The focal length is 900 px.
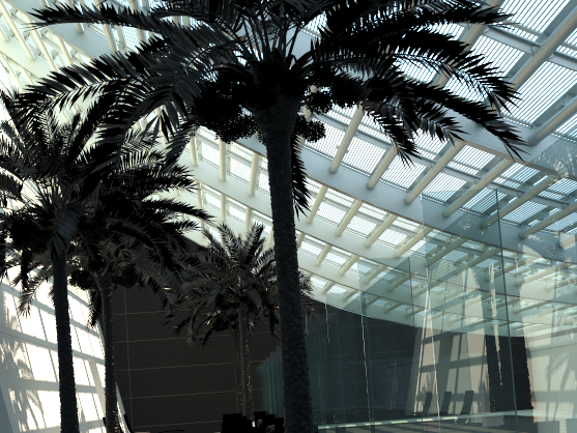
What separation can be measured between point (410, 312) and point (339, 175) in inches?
510

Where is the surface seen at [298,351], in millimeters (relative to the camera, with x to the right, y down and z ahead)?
(105, 1364, 9014)

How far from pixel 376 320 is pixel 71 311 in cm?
2462

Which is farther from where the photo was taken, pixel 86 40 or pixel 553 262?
pixel 86 40

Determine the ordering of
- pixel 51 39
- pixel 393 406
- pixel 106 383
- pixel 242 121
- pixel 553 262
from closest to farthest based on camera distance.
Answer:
1. pixel 553 262
2. pixel 393 406
3. pixel 242 121
4. pixel 106 383
5. pixel 51 39

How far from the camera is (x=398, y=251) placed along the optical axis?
26.8m

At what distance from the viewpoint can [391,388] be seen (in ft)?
28.0

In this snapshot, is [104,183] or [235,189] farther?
[235,189]

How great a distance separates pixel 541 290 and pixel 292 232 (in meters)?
4.36

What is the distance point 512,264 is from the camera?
5.73m

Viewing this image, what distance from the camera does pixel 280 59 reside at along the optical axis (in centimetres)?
934

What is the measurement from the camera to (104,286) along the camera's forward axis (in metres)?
20.5

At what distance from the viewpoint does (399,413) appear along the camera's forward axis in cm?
848

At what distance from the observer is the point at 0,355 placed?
62.0 feet

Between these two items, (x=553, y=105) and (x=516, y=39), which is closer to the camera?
(x=516, y=39)

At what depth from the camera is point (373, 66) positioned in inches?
335

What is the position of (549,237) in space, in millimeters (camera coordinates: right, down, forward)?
(1462, 124, 5077)

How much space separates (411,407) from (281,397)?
14.2 metres

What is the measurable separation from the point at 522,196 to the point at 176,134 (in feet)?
21.1

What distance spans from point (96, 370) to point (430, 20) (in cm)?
2762

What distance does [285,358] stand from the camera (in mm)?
9011

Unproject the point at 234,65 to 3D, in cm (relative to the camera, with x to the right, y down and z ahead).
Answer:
(-55, -153, 959)

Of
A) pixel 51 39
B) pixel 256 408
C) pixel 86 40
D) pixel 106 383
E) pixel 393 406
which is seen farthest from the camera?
pixel 256 408
